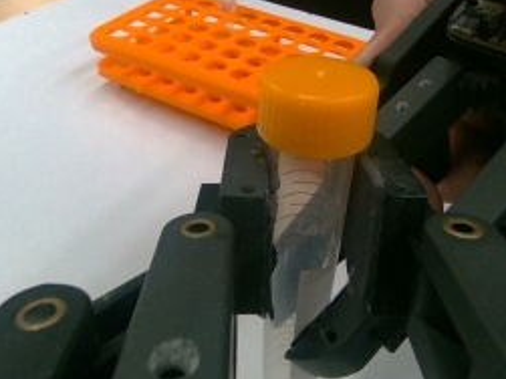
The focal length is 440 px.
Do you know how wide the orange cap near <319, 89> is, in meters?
Around 0.022 meters
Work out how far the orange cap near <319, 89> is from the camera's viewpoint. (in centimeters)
Around 8.2 centimeters
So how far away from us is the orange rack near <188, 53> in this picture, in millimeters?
Around 329 millimeters
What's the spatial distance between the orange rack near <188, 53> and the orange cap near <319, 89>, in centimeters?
Around 26.4 centimeters
